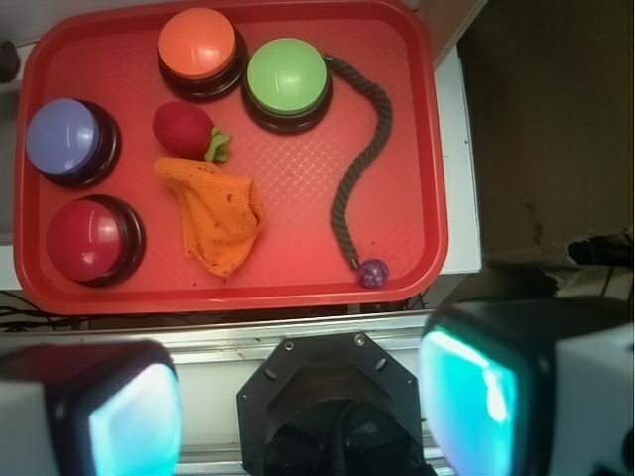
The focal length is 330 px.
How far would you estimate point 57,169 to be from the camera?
271mm

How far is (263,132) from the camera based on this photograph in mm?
308

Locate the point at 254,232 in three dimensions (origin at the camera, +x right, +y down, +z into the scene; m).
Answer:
(-0.038, -0.008, 0.262)

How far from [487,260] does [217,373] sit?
0.29m

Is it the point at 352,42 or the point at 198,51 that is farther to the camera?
the point at 352,42

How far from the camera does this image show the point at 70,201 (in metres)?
0.27

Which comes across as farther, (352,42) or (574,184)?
(352,42)

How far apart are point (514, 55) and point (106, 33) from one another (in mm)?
407

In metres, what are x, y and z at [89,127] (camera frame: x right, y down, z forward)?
(-0.185, -0.101, 0.275)

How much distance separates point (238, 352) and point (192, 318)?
52 millimetres

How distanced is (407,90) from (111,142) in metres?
0.28

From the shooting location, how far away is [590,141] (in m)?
0.25

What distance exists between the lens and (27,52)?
12.28 inches

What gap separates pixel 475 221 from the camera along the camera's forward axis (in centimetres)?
31.1

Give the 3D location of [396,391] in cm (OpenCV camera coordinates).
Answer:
(7.6, 12.0, 26.0)

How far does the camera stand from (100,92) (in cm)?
30.5

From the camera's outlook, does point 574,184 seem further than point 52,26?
No

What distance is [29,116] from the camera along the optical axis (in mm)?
293

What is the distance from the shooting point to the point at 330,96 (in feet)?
0.99

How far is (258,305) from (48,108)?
25.9 cm

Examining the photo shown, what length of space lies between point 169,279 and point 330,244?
0.15 meters
